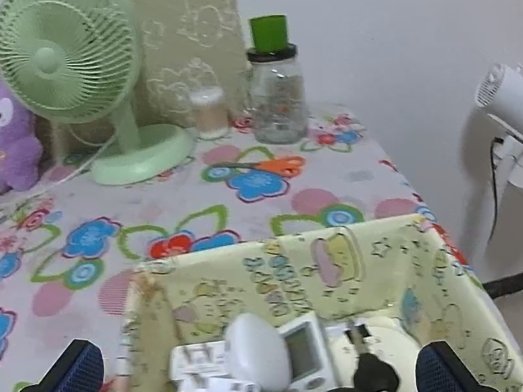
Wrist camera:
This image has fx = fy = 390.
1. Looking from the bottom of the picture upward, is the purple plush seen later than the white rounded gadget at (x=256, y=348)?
yes
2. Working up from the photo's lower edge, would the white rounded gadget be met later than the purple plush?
no
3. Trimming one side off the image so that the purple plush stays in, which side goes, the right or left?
right
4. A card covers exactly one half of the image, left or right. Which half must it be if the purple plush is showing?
right
